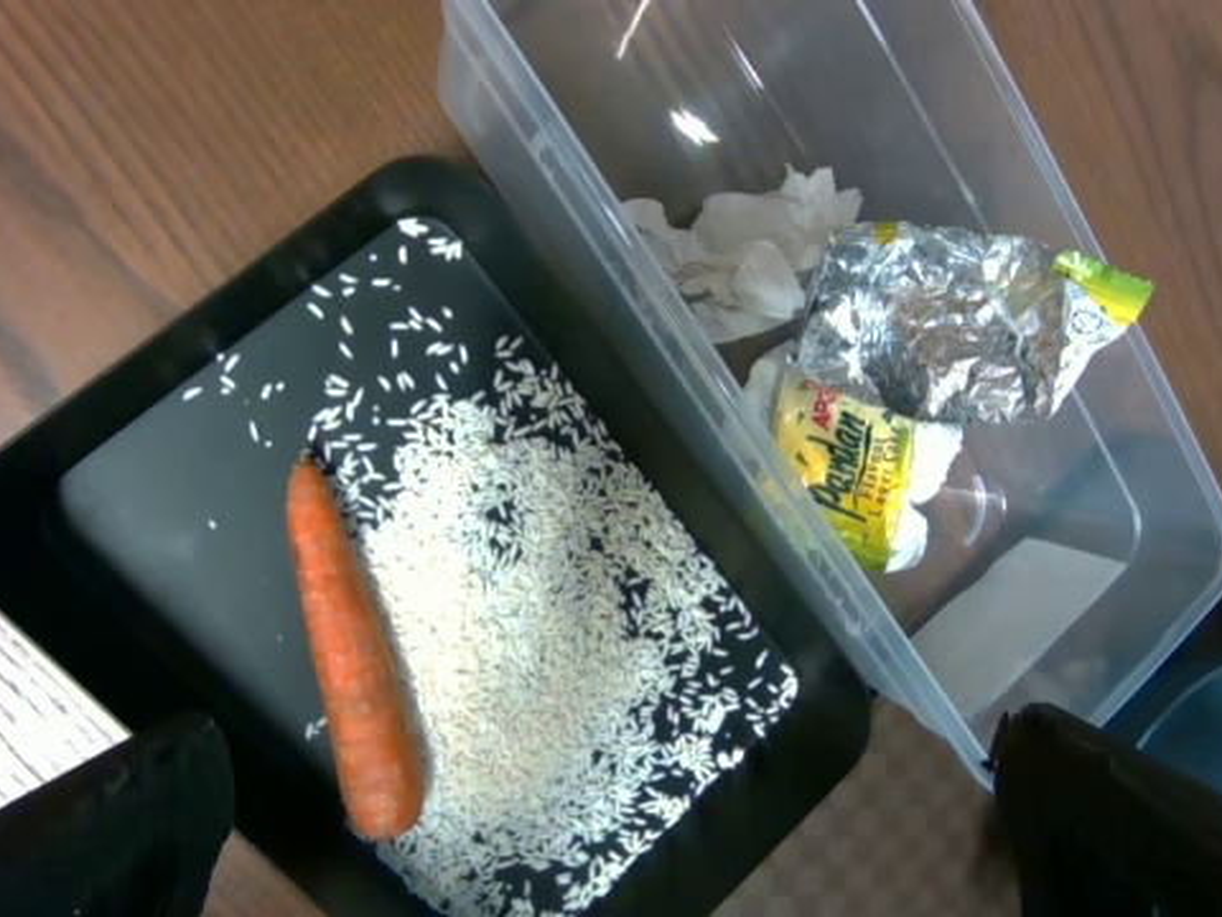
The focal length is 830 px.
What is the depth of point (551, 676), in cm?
31.5
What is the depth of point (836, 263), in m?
0.284
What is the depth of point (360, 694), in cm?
27.2
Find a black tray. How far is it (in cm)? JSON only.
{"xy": [36, 520], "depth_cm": 26.2}
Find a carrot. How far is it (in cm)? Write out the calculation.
Location: (360, 683)
Edge pixels: (316, 467), (395, 836)
Size in pixels = sqrt((395 - 316)^2 + (836 - 467)^2) = 377 px
Actual size ≈ 12.7 cm
Distance = focal length * actual size / size in pixels = 830 * 12.7 / 377 = 28.0 cm
